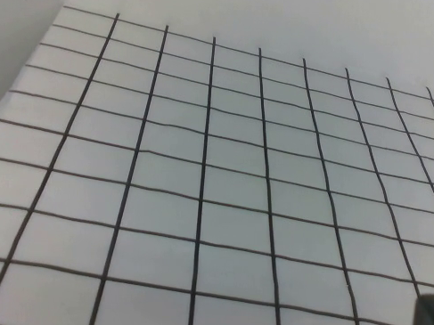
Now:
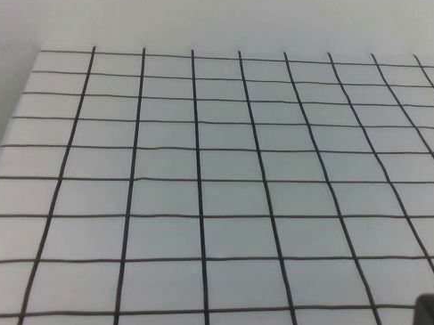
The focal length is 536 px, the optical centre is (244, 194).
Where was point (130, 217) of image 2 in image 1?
[130, 187]
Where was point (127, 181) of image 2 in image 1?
[133, 150]
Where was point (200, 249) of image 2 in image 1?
[195, 231]
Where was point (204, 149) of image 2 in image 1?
[213, 135]
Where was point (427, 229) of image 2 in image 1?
[417, 255]
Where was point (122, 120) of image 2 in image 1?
[135, 91]
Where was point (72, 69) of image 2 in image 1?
[92, 31]
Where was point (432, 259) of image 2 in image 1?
[418, 284]
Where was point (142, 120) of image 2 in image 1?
[155, 95]
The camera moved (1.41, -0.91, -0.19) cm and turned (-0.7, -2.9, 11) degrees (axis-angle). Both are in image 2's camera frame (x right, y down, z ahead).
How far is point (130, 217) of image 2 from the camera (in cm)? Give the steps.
Same point in image 1: (130, 187)
Lens distortion: small
Without the rotation = (130, 187) rotated by (0.7, 2.9, -11) degrees = (158, 200)
Shift in x = 158 - 130 = 28 px
Pixels from centre = 158 - 244 = -86 px
Depth = (focal length · move right - pixels from centre · move ahead) / shift = (536 · 1.41 - (-86) · (-0.19)) / 28 = (755.76 - 16.34) / 28 = 739.42 / 28 = 26.4 cm
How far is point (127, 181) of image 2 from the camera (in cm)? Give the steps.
Same point in image 1: (133, 150)
Lens distortion: small
Without the rotation = (133, 150) rotated by (0.7, 2.9, -11) degrees = (154, 163)
Shift in x = 154 - 127 = 27 px
Pixels from centre = 154 - 244 = -90 px
Depth = (focal length · move right - pixels from centre · move ahead) / shift = (536 · 1.41 - (-90) · (-0.19)) / 27 = (755.76 - 17.1) / 27 = 738.66 / 27 = 27.4 cm
